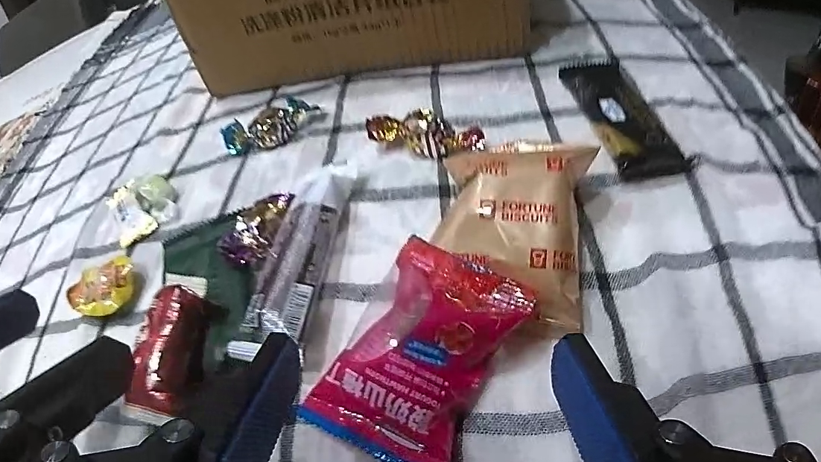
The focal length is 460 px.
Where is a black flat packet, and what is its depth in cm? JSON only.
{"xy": [623, 127], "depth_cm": 21.2}
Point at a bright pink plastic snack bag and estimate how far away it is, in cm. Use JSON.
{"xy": [419, 373], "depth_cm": 13.9}
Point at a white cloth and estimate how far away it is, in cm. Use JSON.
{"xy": [679, 239], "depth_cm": 17.5}
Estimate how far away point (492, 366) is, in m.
0.156
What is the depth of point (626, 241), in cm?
18.0
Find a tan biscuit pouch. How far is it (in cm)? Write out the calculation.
Pixel: (515, 224)
Edge pixels: (437, 226), (577, 239)
Span in the image = √((577 − 437)² + (239 − 226)²) = 141 px
True span ≈ 5.3 cm
Distance from the camera = focal length × true span / span in the image = 460 × 5.3 / 141 = 17.3 cm
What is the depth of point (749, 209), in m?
0.177
